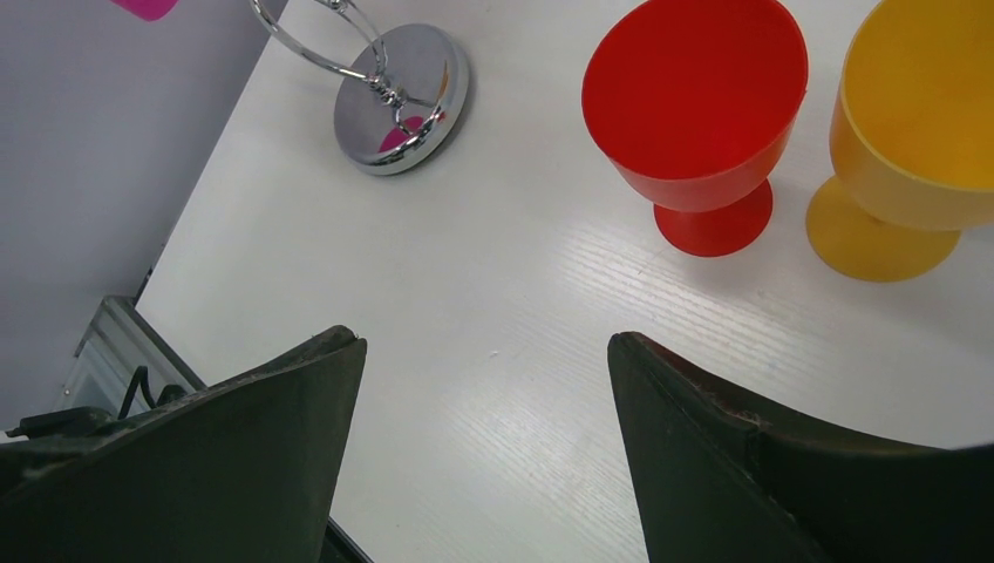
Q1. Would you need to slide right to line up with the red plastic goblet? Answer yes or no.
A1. Yes

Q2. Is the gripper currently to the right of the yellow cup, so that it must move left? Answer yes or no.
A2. No

